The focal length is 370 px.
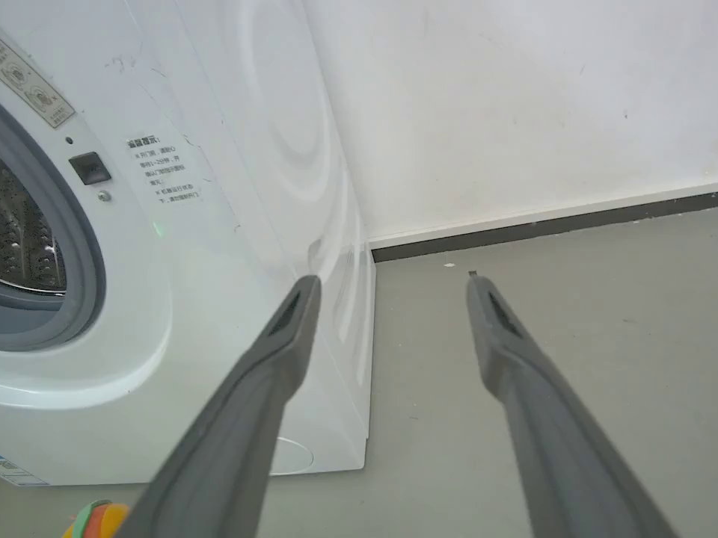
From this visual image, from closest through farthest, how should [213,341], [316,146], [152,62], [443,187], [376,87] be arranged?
[152,62] < [213,341] < [316,146] < [376,87] < [443,187]

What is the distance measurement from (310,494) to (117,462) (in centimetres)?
27.8

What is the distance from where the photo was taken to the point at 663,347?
21.85 inches

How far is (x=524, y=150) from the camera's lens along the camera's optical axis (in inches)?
29.13

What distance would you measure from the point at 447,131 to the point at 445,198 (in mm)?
149

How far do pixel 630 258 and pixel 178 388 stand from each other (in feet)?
2.74

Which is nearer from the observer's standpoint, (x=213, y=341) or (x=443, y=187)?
(x=213, y=341)

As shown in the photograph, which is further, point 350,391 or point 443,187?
point 443,187

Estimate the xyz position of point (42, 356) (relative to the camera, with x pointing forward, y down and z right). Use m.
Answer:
(0.436, 0.100, -0.361)

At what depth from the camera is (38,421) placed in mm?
485

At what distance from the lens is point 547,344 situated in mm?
625

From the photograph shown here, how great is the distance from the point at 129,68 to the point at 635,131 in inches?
33.80

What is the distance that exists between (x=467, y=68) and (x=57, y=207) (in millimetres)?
651

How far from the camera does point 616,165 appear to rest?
29.11 inches

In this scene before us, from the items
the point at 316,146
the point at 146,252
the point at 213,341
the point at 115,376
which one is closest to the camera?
the point at 146,252

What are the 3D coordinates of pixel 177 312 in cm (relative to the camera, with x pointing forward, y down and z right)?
(34.1, 3.9, -16.1)

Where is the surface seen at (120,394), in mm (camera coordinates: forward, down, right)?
(431, 142, -268)

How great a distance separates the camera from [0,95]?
0.26 meters

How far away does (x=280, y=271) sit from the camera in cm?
34.5

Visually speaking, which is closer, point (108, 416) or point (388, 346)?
point (108, 416)

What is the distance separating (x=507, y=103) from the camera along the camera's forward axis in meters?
0.69

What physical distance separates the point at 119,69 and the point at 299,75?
1.102 ft

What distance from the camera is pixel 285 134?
423mm
